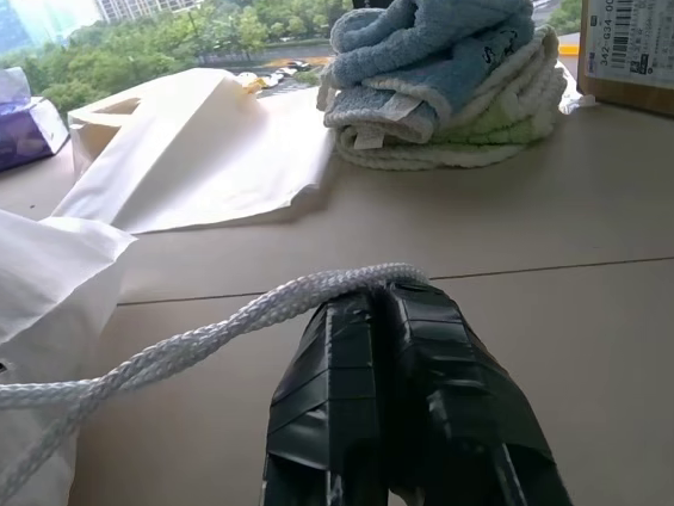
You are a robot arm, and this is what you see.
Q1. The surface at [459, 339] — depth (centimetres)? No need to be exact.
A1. 7 centimetres

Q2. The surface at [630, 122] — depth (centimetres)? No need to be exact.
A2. 31 centimetres

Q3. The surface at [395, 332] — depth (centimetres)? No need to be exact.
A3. 7 centimetres

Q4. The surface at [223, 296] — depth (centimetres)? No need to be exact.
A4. 26 centimetres

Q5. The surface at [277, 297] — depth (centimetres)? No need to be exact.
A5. 8 centimetres

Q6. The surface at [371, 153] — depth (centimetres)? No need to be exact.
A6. 35 centimetres

